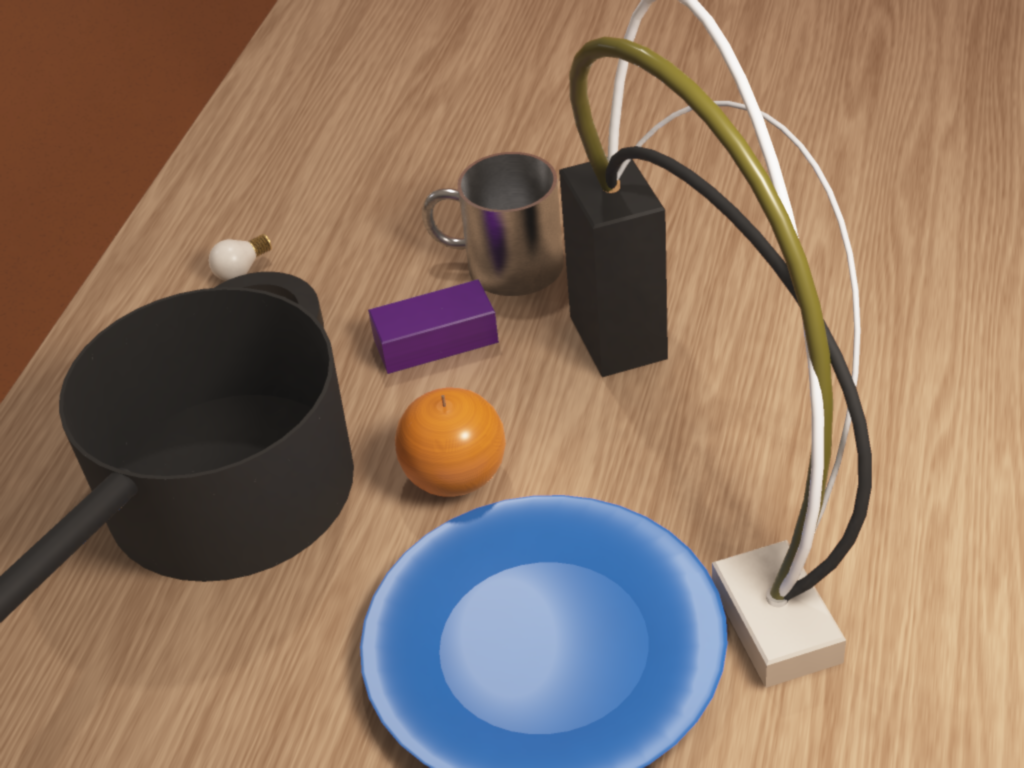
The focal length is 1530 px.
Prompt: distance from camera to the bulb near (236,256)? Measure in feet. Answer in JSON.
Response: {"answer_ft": 4}

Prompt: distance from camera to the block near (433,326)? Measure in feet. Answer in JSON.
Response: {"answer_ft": 4}

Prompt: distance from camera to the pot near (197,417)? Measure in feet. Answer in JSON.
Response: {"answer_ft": 4}

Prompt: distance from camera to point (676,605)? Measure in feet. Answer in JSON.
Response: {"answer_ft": 3}

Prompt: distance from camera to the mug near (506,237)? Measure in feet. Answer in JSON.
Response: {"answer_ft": 4}

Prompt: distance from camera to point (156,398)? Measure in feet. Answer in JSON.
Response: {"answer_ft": 4}

